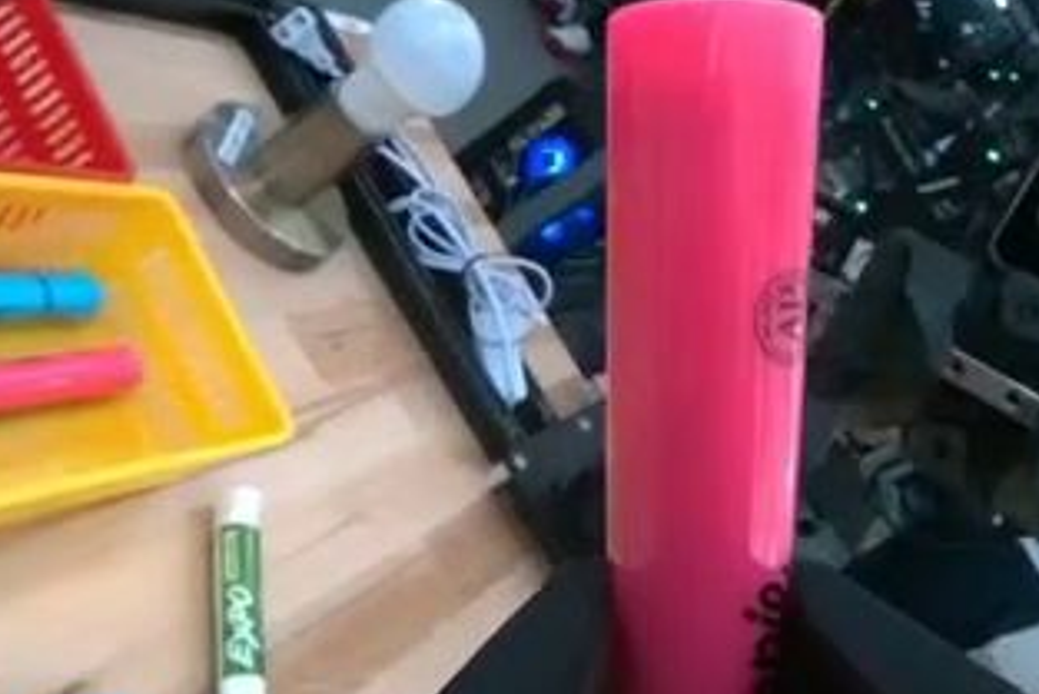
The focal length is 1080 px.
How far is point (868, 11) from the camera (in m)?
4.083
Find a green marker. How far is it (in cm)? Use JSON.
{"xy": [243, 682], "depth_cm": 39.1}
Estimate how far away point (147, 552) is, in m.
0.402
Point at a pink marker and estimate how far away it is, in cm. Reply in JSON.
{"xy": [715, 58], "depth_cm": 8.3}
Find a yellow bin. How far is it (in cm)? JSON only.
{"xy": [164, 420], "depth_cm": 42.5}
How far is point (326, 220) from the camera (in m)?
0.598
